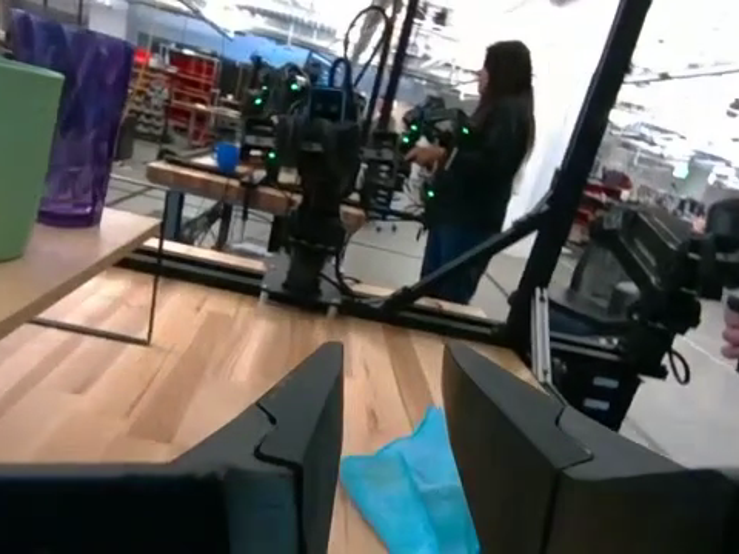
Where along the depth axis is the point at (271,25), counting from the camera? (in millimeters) Its depth is about 4513 mm.
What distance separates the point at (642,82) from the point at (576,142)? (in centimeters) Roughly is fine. About 447 cm apart.
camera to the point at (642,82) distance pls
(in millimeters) Roughly 4400 mm.
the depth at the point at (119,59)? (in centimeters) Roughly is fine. It's 40 cm away.
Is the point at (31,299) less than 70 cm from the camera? yes
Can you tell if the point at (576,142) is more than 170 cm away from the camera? no
